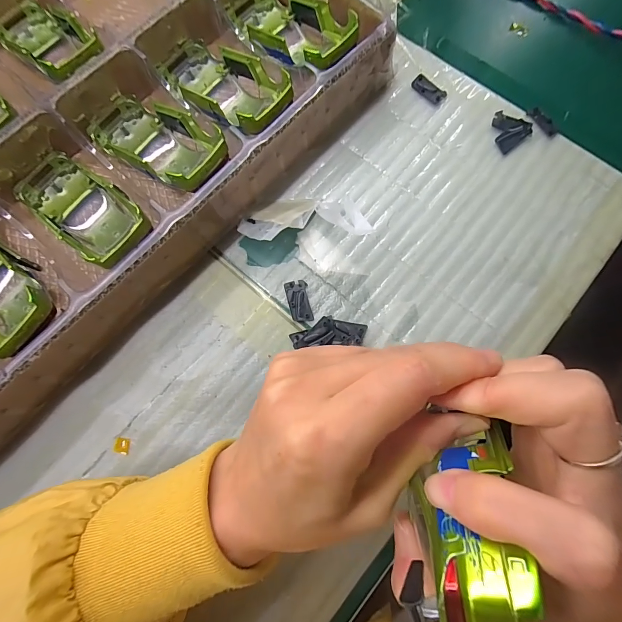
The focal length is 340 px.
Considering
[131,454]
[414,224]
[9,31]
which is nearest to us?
[131,454]

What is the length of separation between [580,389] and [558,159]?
11.42 inches

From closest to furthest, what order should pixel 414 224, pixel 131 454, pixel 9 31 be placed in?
pixel 131 454 < pixel 414 224 < pixel 9 31

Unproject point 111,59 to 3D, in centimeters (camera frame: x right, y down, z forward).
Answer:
(-16.1, -20.3, 27.3)

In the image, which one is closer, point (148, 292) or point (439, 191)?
point (148, 292)

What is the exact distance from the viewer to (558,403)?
0.099m

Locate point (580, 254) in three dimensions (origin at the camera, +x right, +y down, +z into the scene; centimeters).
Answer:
(22.2, -4.7, 27.9)

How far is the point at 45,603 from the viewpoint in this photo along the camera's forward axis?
132mm

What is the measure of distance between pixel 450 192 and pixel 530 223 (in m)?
0.071

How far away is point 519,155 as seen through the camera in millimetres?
298

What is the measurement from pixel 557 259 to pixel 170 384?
0.326m

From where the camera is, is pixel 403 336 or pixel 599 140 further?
pixel 599 140

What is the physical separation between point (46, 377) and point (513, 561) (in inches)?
11.32

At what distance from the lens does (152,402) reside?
0.847 ft

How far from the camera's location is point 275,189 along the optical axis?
29.4 centimetres

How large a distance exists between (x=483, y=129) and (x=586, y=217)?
11.5 centimetres

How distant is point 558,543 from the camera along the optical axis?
0.077 meters

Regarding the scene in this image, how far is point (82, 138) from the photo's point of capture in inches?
10.75

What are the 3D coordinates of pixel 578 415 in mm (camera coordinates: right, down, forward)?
(76, 30, 97)

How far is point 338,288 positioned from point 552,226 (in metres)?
0.187

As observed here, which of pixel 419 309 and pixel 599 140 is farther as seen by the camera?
pixel 599 140

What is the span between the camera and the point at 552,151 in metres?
0.299

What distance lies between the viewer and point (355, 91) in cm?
28.5
